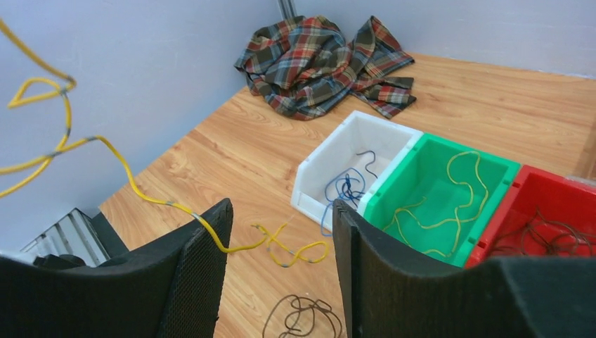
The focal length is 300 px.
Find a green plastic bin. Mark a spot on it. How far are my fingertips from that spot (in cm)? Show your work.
Where the fingertips would meet: pixel (283, 207), depth ~ 14.9 cm
Green plastic bin: pixel (419, 181), depth ~ 45.3 cm
Ahead = object depth - fingertip depth = 45.3 - 14.9 = 30.4 cm
Right of the fingertips ~ 19.2 cm
Down from the fingertips ~ 0.2 cm
Total distance = sqrt(ahead**2 + right**2 + down**2) = sqrt(30.4**2 + 19.2**2 + 0.2**2) = 36.0 cm
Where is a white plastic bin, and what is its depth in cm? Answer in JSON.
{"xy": [365, 133], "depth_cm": 50.2}
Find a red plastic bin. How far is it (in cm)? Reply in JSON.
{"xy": [564, 198], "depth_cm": 33.2}
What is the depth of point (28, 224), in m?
0.606
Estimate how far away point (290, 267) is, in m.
0.431
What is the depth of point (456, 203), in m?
0.422
